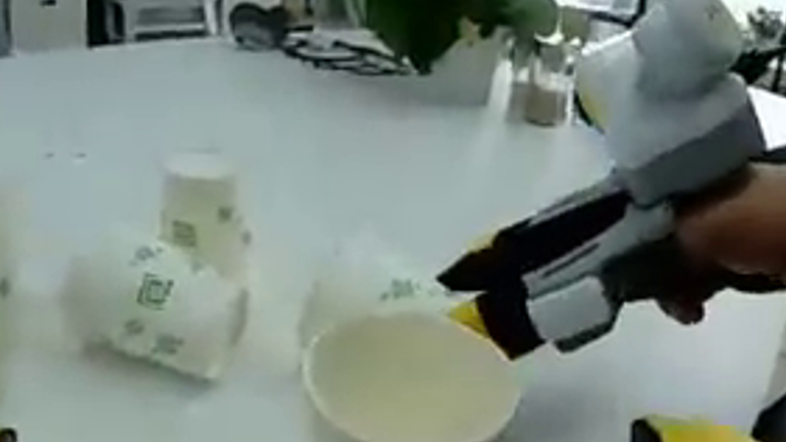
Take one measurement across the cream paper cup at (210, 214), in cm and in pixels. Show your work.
Actual size ≈ 4.8 cm
Edge pixels: (163, 211), (241, 217)
Apparent size = sqrt((241 - 163)^2 + (217 - 211)^2) = 78 px
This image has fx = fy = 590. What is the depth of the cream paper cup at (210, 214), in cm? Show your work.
Depth = focal length * actual size / apparent size = 590 * 4.8 / 78 = 36.3 cm
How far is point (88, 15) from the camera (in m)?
2.903
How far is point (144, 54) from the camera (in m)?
1.114
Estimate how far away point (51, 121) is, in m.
0.683
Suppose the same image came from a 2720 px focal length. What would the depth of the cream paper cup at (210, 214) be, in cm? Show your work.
Depth = focal length * actual size / apparent size = 2720 * 4.8 / 78 = 167.4 cm
